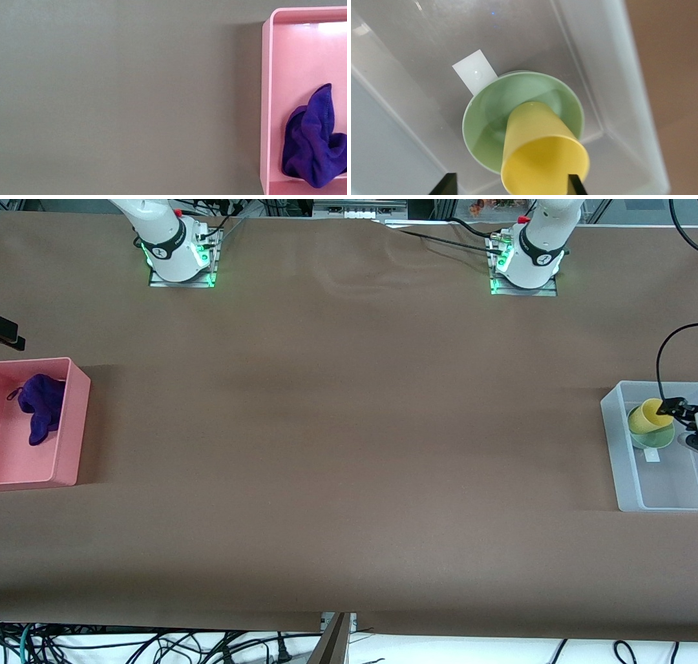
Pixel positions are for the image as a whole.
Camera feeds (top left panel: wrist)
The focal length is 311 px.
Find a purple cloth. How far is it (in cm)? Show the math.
Pixel: (320, 139)
Opposite edges: (296, 109), (334, 177)
Apparent span = √((334 − 296)² + (177 − 109)²) = 78 px
Real span ≈ 13.3 cm
Depth = focal length × real span / apparent span = 311 × 13.3 / 78 = 53.0 cm
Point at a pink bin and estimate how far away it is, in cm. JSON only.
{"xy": [264, 103], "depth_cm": 51.8}
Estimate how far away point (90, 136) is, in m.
0.584
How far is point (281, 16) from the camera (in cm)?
47.4
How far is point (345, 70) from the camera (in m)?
0.546
